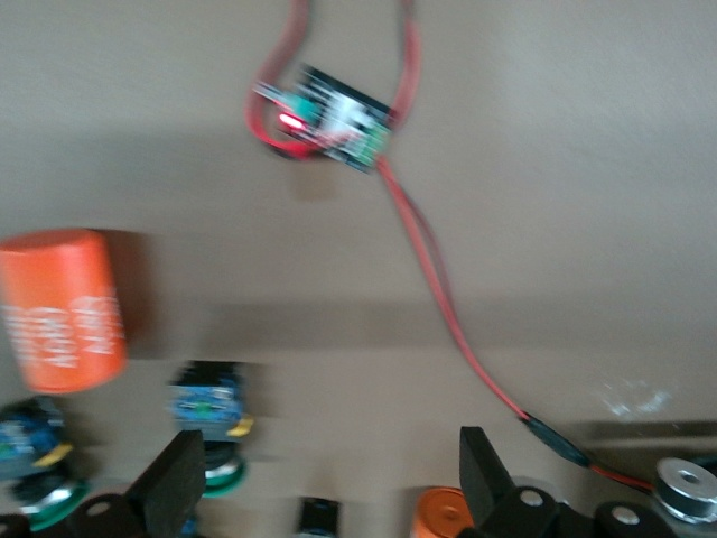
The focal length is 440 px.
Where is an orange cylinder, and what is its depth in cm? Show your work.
Location: (61, 313)
Opposite edges: (45, 231), (76, 391)
Span in pixels = √((76 − 45)² + (391 − 231)²) = 163 px
Actual span ≈ 8.9 cm
Distance from the camera = focal length × actual span / span in pixels = 440 × 8.9 / 163 = 24.0 cm
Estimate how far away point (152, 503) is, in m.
0.114
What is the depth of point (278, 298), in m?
0.259
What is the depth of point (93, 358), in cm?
23.8
